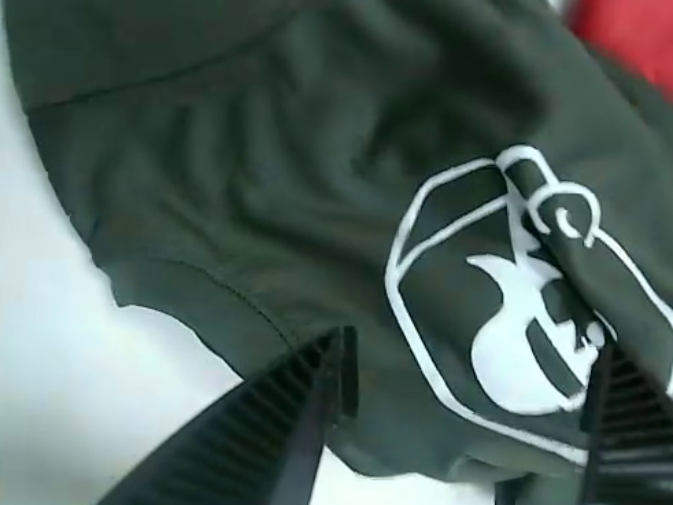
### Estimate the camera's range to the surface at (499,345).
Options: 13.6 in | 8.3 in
8.3 in

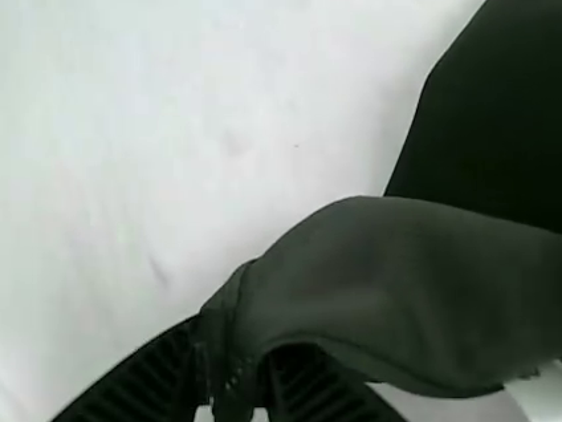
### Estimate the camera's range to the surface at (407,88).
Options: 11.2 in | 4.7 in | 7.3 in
7.3 in

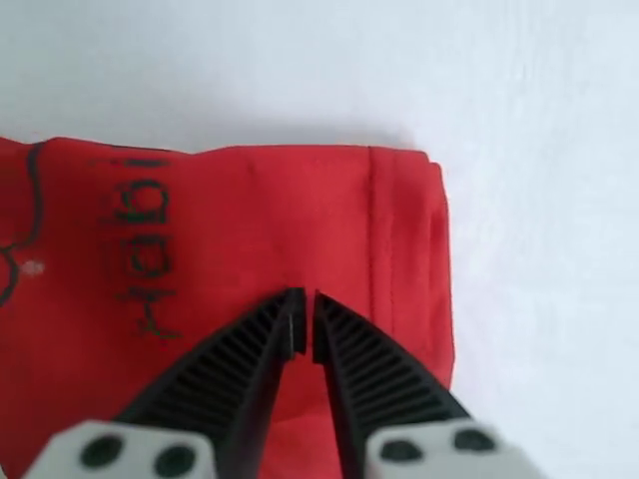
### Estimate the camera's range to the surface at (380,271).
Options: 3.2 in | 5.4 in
5.4 in

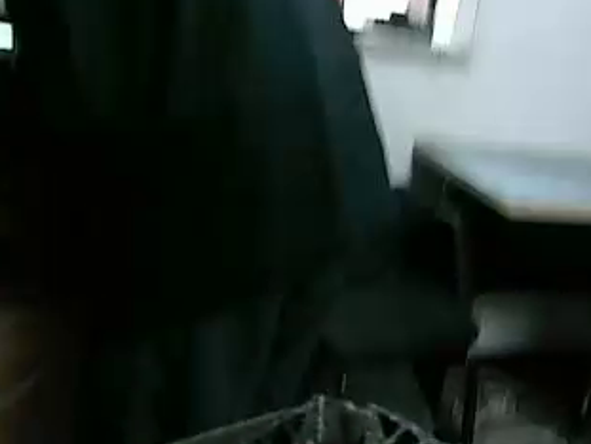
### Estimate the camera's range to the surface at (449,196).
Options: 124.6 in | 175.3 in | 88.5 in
88.5 in

